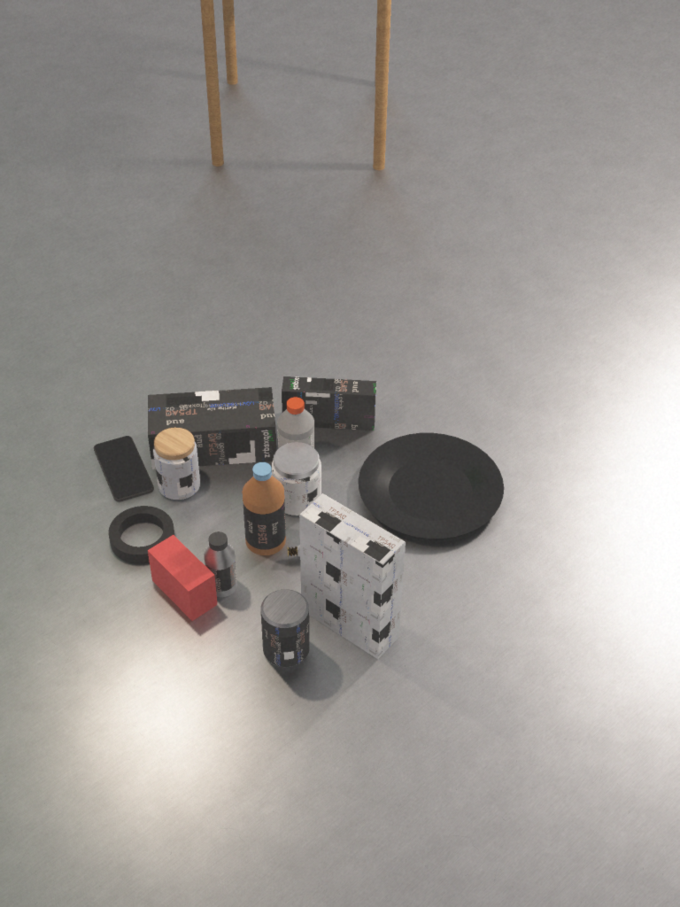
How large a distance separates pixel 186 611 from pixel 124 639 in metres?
0.107

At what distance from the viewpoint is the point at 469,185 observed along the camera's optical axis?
2955 mm

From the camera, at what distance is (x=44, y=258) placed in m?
2.744

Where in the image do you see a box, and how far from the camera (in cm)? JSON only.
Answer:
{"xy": [334, 401], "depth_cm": 233.2}

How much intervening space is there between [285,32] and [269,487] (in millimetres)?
1845

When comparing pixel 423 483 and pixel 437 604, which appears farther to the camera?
pixel 423 483

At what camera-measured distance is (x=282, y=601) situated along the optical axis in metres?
1.953

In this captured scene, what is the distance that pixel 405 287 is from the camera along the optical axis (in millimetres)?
2684

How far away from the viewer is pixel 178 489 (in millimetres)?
2224

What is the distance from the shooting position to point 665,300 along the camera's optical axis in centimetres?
266.0

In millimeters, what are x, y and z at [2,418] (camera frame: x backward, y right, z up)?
(-2392, -634, 66)

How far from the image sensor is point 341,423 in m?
2.371

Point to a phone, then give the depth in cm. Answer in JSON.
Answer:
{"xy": [123, 469], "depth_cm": 229.1}

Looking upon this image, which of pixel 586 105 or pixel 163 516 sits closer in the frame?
pixel 163 516

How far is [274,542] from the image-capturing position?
214.5 centimetres

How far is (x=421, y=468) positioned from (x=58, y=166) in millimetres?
1271

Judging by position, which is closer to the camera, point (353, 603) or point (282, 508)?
point (353, 603)

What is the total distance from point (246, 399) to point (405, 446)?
0.987 feet

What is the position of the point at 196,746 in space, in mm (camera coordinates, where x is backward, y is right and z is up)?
(-1900, -214, -436)
